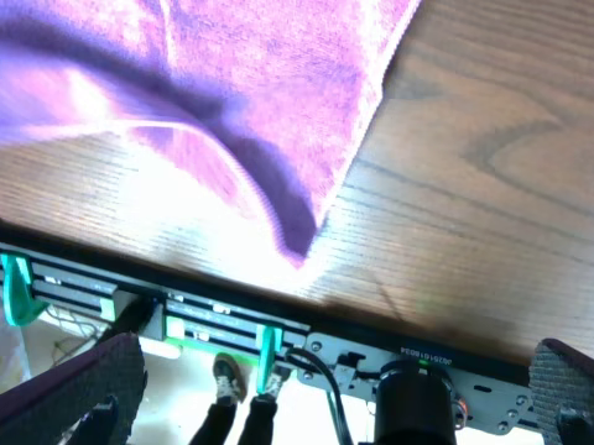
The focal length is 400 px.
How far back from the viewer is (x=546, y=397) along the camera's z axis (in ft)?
0.273

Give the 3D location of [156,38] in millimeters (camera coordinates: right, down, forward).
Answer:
(-91, -120, 270)

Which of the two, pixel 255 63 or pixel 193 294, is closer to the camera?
pixel 255 63

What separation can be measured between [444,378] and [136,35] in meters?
0.338

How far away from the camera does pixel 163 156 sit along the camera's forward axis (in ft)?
1.031

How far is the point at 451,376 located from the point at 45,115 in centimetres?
37.6

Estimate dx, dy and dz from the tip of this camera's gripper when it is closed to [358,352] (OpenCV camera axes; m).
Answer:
(0.044, 0.076, 0.241)

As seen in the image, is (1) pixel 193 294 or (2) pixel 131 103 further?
(1) pixel 193 294

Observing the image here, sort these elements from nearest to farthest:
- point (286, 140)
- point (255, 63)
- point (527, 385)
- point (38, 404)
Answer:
point (38, 404)
point (255, 63)
point (286, 140)
point (527, 385)

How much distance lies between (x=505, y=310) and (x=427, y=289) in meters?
0.068

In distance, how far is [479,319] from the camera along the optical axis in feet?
1.077

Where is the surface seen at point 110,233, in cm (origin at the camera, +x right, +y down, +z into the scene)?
(-16.1, 0.9, 36.4)

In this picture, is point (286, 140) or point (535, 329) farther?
point (535, 329)

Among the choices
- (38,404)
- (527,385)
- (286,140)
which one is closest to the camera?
(38,404)

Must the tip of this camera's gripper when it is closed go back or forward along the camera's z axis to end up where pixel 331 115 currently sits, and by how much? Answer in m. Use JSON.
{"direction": "forward", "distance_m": 0.175}

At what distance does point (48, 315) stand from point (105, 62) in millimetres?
272

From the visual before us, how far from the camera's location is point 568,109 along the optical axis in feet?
0.772

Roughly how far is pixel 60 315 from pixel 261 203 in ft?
0.840

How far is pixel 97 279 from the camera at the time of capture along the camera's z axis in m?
0.367

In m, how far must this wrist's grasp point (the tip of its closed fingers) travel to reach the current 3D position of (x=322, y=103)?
0.207

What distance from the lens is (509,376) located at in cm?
31.7

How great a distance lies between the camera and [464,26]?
0.227 metres

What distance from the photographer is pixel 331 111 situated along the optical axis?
0.269 meters

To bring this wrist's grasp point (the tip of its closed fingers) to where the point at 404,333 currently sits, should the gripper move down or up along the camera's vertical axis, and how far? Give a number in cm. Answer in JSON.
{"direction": "down", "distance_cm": 6.5}

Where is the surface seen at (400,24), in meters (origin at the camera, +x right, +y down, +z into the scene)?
(0.062, -0.119, 0.233)

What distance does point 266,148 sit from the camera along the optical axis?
0.292 metres

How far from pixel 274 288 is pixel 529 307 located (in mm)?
214
